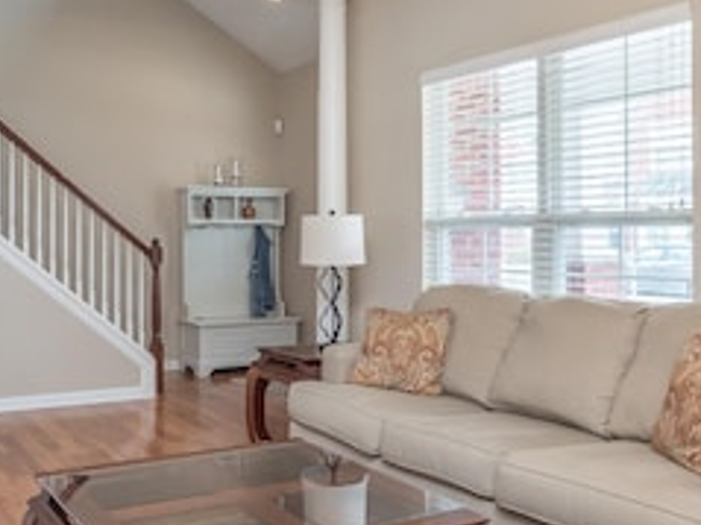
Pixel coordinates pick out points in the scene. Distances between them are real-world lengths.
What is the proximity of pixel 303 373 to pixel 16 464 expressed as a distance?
1550 millimetres

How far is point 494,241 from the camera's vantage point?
4489 mm

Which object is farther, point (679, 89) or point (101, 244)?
point (101, 244)

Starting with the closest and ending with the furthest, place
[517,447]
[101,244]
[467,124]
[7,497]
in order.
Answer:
[517,447]
[7,497]
[467,124]
[101,244]

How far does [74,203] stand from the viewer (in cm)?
554

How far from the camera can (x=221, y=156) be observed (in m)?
7.05

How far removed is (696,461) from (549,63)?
2145mm

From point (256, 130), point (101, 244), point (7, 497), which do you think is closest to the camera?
point (7, 497)

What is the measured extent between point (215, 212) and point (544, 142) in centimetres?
334

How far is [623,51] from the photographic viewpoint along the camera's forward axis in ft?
12.4

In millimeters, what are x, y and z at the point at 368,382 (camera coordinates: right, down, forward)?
(47, 544, 3771)

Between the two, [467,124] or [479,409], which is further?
[467,124]

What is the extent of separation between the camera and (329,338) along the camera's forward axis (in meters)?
5.13

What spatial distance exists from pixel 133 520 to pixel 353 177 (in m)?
3.50

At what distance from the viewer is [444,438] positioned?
3007 millimetres

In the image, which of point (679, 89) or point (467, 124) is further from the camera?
point (467, 124)

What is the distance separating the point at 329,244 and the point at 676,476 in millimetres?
2453

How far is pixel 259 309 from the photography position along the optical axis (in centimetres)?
692

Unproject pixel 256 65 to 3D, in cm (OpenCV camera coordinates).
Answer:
(-90, -181, 725)

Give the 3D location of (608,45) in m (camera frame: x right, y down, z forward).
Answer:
(1.12, -0.99, 3.83)

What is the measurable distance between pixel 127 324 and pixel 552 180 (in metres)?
3.18

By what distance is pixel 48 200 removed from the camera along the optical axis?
543cm

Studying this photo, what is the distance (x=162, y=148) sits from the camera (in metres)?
6.74
